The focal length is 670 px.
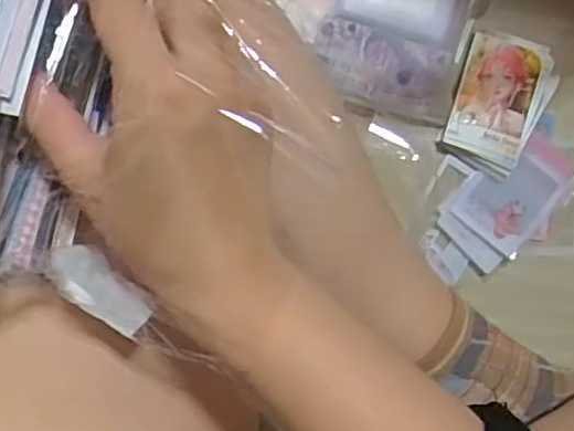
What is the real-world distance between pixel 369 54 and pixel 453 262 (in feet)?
0.526

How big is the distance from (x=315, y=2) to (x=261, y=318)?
0.252 m

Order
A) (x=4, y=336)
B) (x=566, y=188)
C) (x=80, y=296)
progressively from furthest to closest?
(x=566, y=188), (x=4, y=336), (x=80, y=296)

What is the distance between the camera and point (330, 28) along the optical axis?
1.411ft

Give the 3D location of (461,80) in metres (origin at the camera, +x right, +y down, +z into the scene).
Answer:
(0.123, -0.095, 0.466)

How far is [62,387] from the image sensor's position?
323 millimetres

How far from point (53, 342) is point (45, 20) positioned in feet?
0.488

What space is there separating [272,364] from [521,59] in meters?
0.325

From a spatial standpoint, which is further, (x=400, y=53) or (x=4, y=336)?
(x=400, y=53)

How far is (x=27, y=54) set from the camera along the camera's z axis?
0.246 metres

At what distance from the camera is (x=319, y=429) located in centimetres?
24.1

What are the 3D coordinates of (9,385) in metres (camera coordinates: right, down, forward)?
(-0.131, 0.080, 0.321)

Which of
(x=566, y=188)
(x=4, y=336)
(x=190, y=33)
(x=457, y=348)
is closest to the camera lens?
(x=190, y=33)

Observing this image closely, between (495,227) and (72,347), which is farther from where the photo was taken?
(495,227)

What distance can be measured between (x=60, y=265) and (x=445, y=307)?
250 mm

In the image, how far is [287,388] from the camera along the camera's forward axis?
0.800ft

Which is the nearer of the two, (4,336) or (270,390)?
(270,390)

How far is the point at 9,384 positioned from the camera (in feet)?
1.053

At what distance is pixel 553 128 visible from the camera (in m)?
0.481

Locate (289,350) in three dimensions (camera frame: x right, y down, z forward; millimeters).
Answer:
(1, 50, 249)

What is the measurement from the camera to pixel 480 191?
1.562ft

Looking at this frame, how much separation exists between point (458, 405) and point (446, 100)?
0.257 meters

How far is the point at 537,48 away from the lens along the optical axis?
1.540 feet
